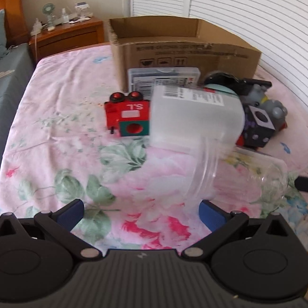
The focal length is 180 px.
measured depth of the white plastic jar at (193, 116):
14 centimeters
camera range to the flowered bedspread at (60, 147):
18 centimeters
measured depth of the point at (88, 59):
32 centimeters
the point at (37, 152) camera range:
18 centimeters
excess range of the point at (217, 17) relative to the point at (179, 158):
33 centimeters
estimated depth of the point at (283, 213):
15 centimeters
